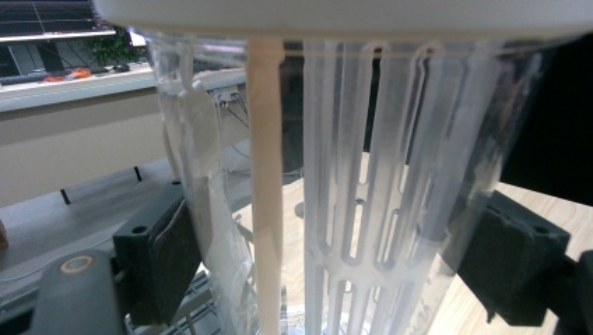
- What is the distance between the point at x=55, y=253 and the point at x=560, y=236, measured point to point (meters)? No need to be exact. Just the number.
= 1.90
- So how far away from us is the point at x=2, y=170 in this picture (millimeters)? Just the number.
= 1157
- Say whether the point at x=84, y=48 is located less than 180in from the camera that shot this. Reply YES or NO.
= YES
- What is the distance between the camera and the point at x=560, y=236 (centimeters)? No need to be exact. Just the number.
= 6
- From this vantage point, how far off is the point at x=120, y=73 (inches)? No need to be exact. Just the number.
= 58
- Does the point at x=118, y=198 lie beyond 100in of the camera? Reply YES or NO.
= NO
